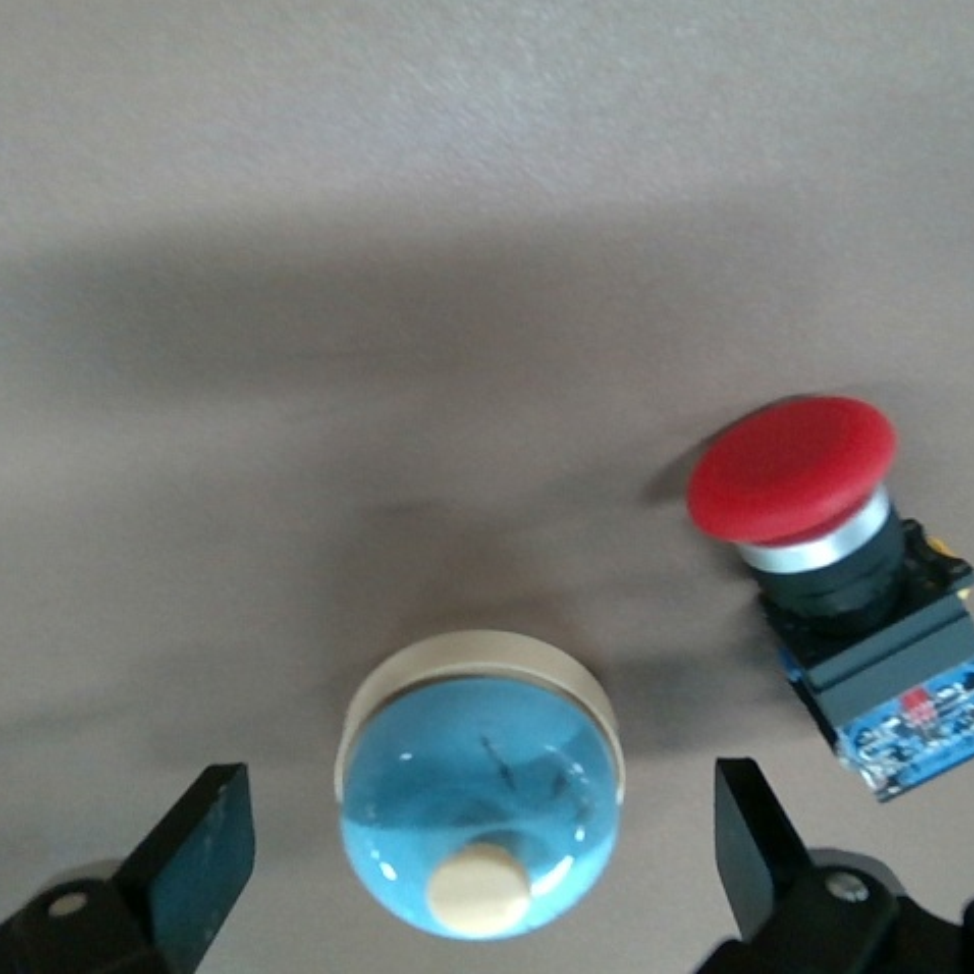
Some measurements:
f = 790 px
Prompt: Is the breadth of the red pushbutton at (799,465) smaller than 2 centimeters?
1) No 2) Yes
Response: 1) No

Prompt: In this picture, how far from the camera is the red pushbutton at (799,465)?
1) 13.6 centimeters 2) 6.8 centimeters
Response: 1) 13.6 centimeters

